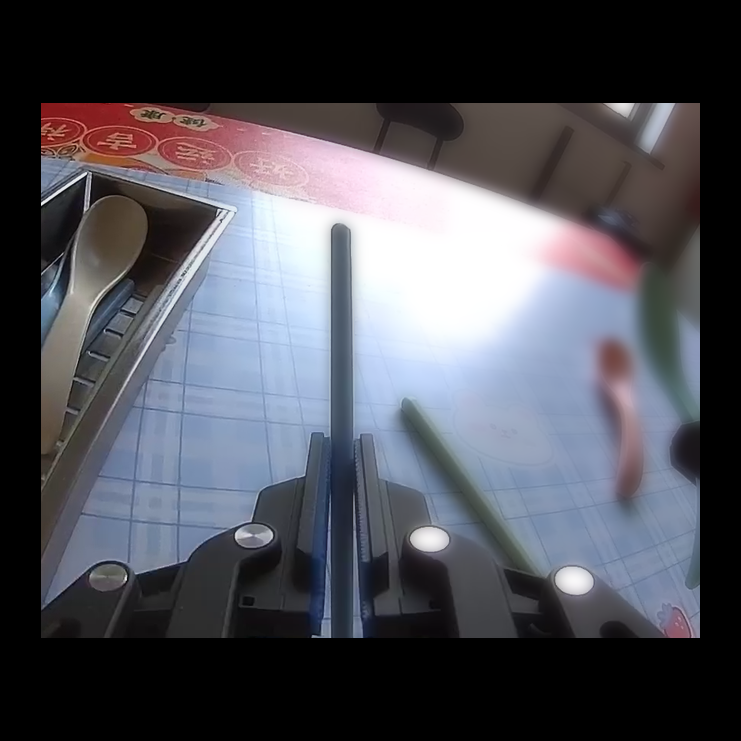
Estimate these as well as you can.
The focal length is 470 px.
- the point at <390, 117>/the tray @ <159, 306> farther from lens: the point at <390, 117>
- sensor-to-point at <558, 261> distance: 504 millimetres
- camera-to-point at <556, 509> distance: 216 millimetres
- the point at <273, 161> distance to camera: 416 millimetres
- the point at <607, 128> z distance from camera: 1337 millimetres
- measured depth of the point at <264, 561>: 77 millimetres
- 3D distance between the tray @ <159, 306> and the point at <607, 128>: 1692 millimetres
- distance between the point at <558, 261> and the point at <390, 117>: 834 millimetres
